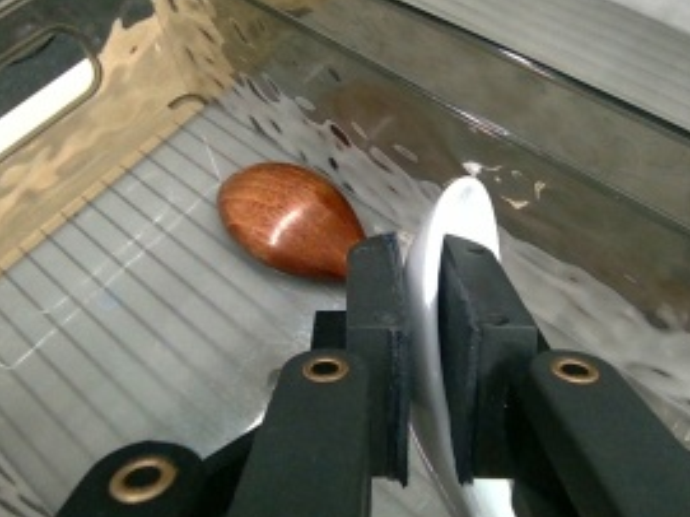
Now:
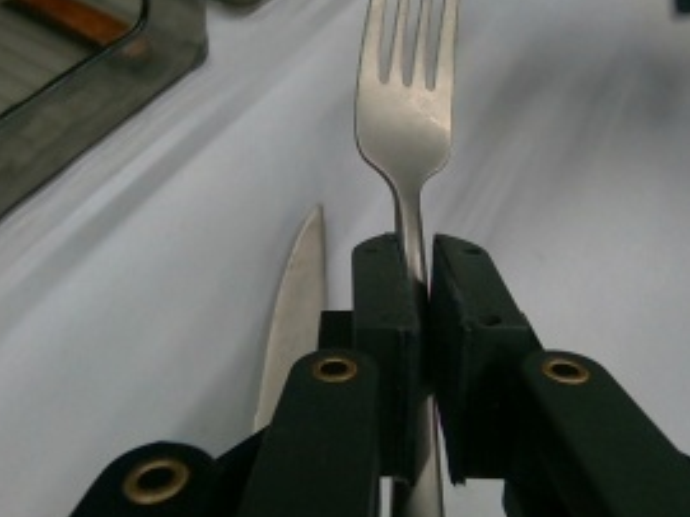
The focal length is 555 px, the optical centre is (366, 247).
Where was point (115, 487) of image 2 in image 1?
on the gripper
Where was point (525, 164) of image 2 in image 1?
out of view
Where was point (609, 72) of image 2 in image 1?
out of view
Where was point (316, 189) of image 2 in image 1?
out of view
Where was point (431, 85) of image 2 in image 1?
out of view
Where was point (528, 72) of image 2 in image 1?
out of view
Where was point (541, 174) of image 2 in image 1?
out of view
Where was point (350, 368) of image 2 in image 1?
on the gripper
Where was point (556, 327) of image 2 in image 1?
out of view
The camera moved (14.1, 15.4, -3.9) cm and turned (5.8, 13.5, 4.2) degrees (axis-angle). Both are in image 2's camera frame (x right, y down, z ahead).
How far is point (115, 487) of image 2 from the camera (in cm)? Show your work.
Same point in image 1: it moves with the camera, so can't triangulate
Depth by eye: about 5.3 cm
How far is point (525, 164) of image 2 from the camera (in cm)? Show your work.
Same point in image 1: out of view, so can't triangulate
Depth by eye: about 21.7 cm
